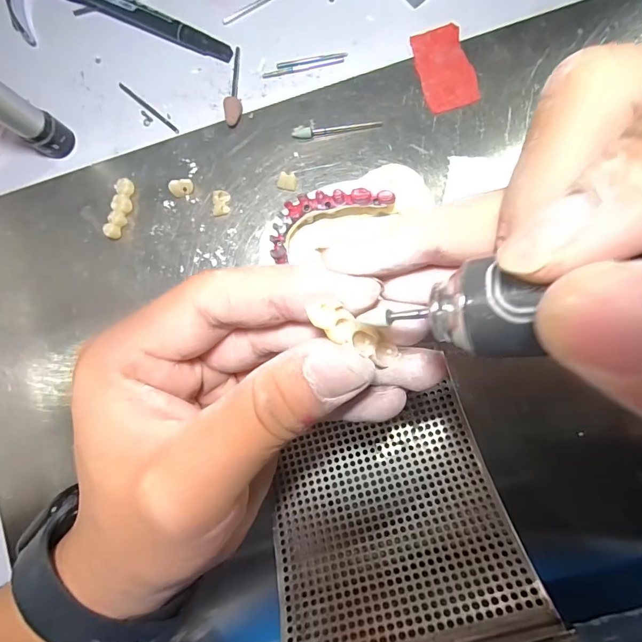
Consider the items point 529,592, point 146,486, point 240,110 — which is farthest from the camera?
point 240,110

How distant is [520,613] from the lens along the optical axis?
0.139 m

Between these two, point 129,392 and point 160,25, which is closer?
point 129,392

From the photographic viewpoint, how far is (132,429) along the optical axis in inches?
4.63

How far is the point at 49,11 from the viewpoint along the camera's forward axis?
0.757ft

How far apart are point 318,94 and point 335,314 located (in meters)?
0.165

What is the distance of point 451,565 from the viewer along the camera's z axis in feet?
0.515

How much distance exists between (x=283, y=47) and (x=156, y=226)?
0.393 ft

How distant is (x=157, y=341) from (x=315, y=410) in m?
0.049

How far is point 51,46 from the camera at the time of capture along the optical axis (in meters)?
0.231

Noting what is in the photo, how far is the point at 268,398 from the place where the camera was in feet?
0.353

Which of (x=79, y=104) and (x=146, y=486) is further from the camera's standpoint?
(x=79, y=104)

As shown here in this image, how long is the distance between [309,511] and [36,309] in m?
0.184

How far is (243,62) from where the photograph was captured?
21.9cm

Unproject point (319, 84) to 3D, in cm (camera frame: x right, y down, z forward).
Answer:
(-0.1, -12.7, 21.6)

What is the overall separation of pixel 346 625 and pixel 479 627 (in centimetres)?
4.8

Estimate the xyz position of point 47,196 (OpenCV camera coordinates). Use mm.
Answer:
(-153, -70, 225)

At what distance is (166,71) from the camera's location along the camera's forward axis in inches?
8.80

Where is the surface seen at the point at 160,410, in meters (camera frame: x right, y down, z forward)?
(-0.048, 0.027, 0.120)

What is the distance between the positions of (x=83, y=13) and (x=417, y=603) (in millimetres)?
339

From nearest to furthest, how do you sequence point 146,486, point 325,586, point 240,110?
1. point 146,486
2. point 325,586
3. point 240,110

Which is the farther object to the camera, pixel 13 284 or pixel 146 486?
pixel 13 284

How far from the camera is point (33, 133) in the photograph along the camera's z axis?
0.206m
